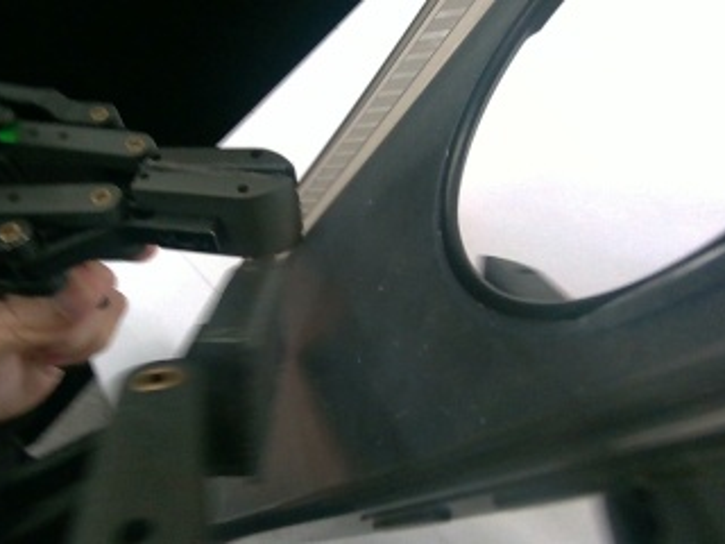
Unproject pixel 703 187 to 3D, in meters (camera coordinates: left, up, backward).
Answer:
(-0.152, 0.038, -0.228)

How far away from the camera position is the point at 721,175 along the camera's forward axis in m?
0.23

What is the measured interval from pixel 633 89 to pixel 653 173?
64 millimetres

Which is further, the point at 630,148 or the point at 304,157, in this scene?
the point at 304,157

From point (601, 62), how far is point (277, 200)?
276 millimetres

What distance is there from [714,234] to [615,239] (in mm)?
37

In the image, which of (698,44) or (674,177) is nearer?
(674,177)

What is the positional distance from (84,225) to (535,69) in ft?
0.98

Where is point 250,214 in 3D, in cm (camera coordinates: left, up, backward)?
(2.4, 1.2, -10.2)

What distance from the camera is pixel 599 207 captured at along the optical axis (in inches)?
9.68

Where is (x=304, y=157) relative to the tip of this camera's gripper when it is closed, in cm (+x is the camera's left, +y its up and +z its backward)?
(4.9, 9.8, -27.9)

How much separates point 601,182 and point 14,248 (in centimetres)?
25.0

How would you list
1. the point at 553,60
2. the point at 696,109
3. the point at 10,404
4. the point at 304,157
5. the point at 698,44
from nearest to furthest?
the point at 10,404
the point at 696,109
the point at 698,44
the point at 553,60
the point at 304,157

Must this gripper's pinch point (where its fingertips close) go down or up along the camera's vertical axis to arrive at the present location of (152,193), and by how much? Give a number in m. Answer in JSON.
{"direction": "up", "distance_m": 0.025}

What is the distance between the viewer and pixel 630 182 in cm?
24.5

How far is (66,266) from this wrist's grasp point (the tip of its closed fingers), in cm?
7.7

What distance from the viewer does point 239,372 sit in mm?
70

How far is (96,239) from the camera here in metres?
0.12

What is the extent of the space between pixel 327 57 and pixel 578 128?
0.902ft

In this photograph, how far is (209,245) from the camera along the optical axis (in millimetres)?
125

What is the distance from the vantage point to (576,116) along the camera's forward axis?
0.28 metres

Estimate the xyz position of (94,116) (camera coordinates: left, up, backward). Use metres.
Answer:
(0.086, 0.050, -0.152)

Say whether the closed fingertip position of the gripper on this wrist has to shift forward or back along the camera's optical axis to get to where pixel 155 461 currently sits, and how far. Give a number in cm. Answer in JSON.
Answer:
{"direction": "back", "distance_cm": 6.1}

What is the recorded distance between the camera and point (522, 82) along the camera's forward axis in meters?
0.32

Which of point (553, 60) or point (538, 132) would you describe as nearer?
point (538, 132)

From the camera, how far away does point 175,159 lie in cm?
12.7

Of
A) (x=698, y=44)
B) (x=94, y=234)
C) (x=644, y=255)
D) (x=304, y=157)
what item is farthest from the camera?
(x=304, y=157)
